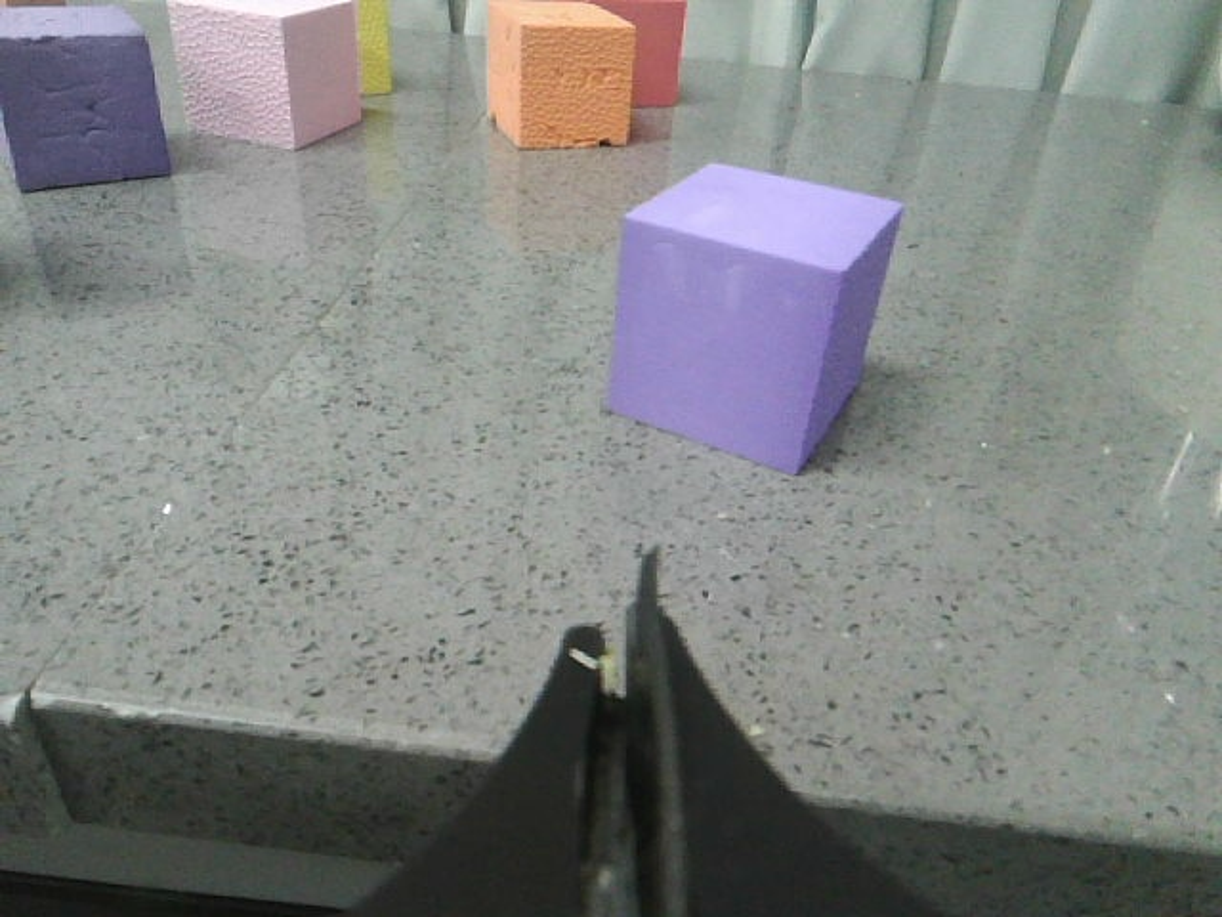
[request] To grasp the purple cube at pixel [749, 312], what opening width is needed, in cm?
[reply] 7.5 centimeters
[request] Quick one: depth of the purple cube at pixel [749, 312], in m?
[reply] 0.238 meters
